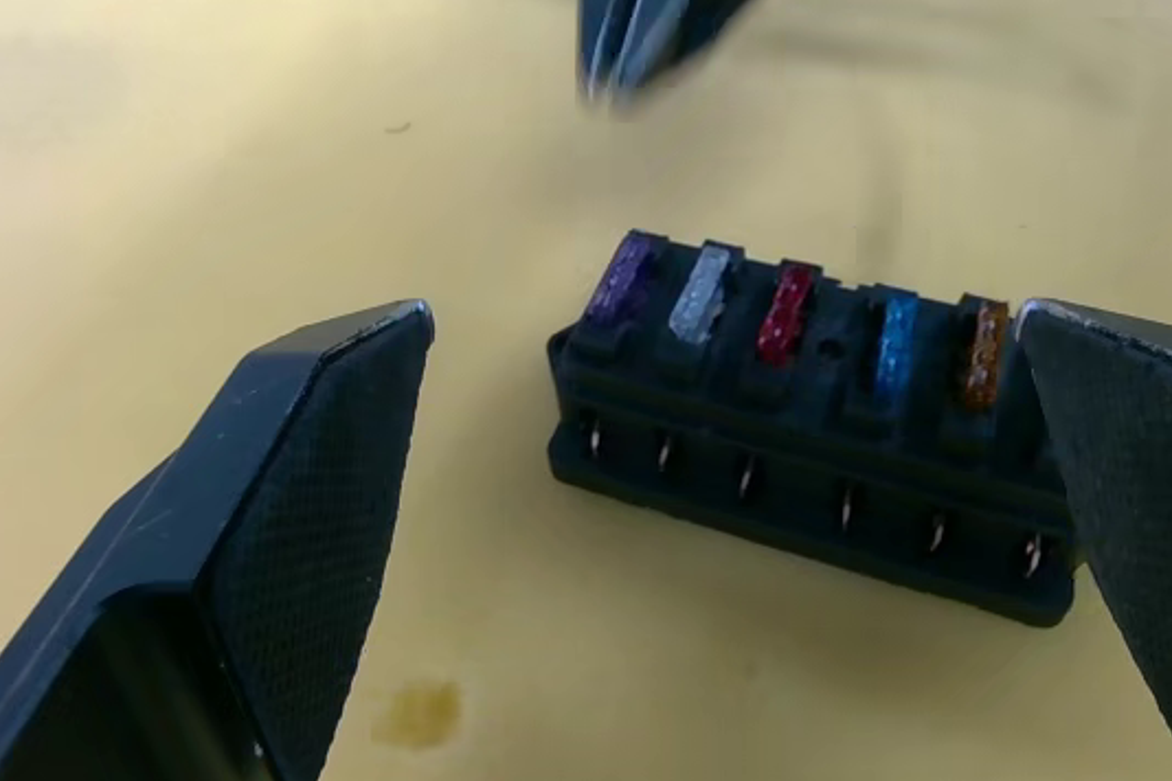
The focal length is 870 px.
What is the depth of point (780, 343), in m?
0.147
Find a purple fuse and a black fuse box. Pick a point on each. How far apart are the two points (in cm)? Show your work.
Purple fuse: pixel (613, 301), depth: about 15.9 cm
Black fuse box: pixel (916, 488), depth: about 14.1 cm
Difference in the image plane: about 5.8 cm
Depth difference = 15.9 - 14.1 = 1.8 cm
Distance = sqrt(difference in the image plane^2 + depth difference^2) = sqrt(5.8^2 + 1.8^2) = 6.1 cm
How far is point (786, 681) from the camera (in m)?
0.146
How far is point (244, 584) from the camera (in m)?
0.060
